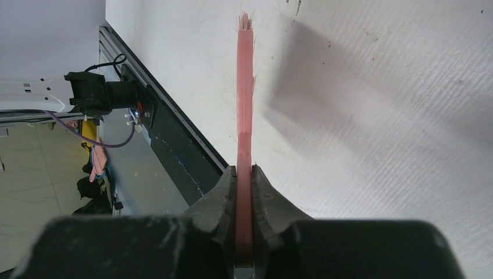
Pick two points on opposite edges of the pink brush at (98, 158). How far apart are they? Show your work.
True size ≈ 11.4 cm
Endpoints: (97, 175), (99, 146)
Apparent size = √((99 − 97)² + (175 − 146)²) = 29 px
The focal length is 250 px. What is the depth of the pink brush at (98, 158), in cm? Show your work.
Distance = focal length × true size / apparent size = 250 × 11.4 / 29 = 98.3 cm
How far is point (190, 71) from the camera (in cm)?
42.0
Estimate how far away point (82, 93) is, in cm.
50.1
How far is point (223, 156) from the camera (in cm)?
39.1
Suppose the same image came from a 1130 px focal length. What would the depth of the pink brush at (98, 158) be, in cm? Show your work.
Distance = focal length × true size / apparent size = 1130 × 11.4 / 29 = 444.2 cm
